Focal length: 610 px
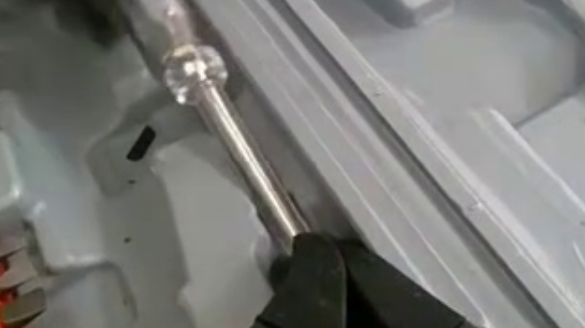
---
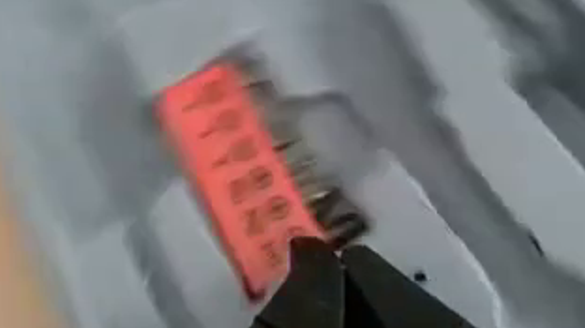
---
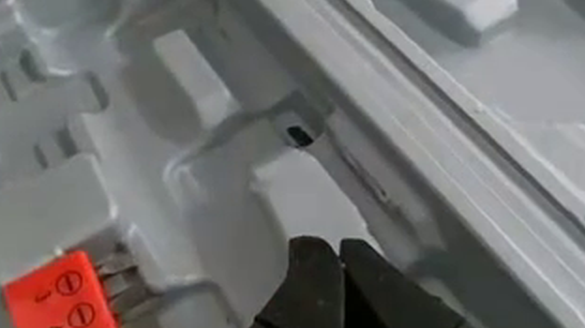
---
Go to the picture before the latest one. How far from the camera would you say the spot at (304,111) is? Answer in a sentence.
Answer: The z-distance from the camera to the spot at (304,111) is 0.128 meters.
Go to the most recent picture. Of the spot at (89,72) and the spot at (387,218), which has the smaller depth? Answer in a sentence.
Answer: Of the spot at (89,72) and the spot at (387,218), the one in front from the camera's view is the spot at (387,218).
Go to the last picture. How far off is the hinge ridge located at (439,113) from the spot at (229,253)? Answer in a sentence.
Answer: The spot at (229,253) and the hinge ridge located at (439,113) sit about 0.055 meters from each other.
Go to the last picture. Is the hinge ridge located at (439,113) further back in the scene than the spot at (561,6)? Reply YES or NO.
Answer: NO
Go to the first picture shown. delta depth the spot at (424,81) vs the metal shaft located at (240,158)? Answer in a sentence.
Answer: The depth of the spot at (424,81) exceeds that of the metal shaft located at (240,158) by 0.027 meters.
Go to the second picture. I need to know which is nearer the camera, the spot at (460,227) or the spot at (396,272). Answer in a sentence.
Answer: Comparing the spot at (460,227) with the spot at (396,272), the nearer to the camera is the spot at (396,272).
